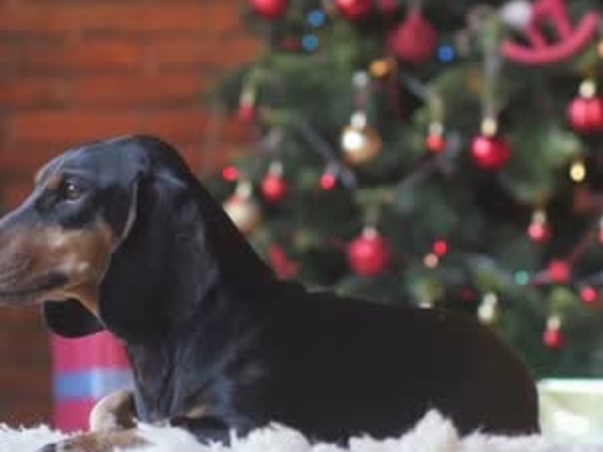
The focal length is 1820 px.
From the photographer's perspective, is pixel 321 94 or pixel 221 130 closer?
pixel 321 94

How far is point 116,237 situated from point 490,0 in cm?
190

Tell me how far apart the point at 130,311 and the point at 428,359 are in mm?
253

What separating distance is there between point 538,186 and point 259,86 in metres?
0.55

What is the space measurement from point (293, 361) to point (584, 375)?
164 cm

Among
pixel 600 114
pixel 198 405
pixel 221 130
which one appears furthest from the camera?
pixel 221 130

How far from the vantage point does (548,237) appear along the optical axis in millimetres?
3166

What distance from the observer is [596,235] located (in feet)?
10.3

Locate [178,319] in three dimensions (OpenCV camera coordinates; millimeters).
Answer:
(-101, 76, 1487)

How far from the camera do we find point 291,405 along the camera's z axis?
1.44 meters

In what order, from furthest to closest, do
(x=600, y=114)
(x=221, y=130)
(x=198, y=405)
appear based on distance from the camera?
1. (x=221, y=130)
2. (x=600, y=114)
3. (x=198, y=405)

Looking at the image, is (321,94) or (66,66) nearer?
(321,94)

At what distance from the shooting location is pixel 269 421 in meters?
1.42

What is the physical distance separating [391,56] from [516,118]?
0.26 meters

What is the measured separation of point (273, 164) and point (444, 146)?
0.31 meters

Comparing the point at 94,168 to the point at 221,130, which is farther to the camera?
the point at 221,130

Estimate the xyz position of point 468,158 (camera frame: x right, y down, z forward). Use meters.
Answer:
(0.29, -0.12, 3.19)

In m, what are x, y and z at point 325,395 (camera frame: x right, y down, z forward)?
(0.02, 0.14, 1.46)

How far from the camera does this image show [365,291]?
3105mm

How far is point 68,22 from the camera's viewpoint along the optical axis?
4149 millimetres

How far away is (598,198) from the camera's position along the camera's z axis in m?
3.37

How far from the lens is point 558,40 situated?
313 centimetres

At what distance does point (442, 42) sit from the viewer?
325 cm
